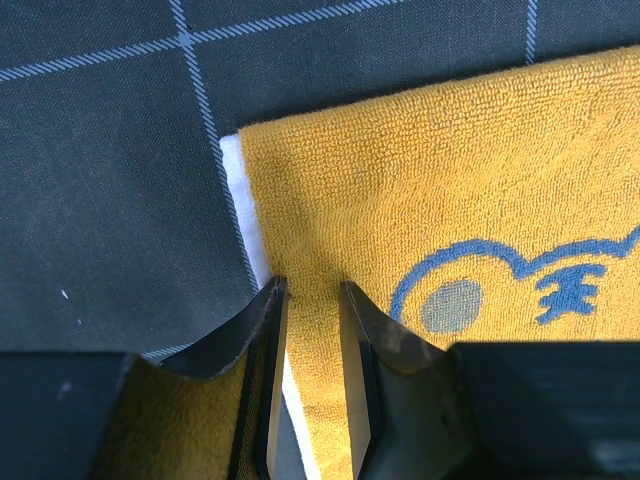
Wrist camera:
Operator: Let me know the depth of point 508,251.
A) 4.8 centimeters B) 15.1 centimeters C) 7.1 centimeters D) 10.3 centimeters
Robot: B
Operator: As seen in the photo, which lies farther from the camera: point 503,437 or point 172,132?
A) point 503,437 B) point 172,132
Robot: B
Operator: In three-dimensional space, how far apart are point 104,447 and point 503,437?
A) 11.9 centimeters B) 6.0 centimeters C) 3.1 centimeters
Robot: C
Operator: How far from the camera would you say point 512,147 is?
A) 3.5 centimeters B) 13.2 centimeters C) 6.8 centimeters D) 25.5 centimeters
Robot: B
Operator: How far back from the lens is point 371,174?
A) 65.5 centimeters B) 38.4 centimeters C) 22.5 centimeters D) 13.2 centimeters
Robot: D
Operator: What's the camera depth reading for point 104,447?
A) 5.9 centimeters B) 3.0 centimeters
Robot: B
